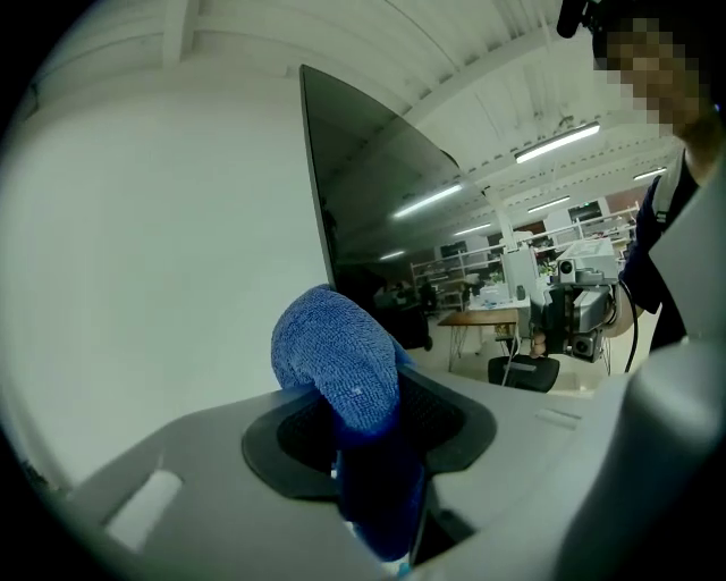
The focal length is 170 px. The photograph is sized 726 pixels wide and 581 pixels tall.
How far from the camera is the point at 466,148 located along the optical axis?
1639 mm

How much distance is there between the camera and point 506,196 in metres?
2.860

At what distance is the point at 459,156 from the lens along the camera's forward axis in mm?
1807

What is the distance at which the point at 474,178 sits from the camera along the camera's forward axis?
7.149 feet

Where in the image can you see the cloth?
(339,363)

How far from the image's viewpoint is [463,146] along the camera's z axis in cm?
161.9

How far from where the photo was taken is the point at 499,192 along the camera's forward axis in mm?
2917
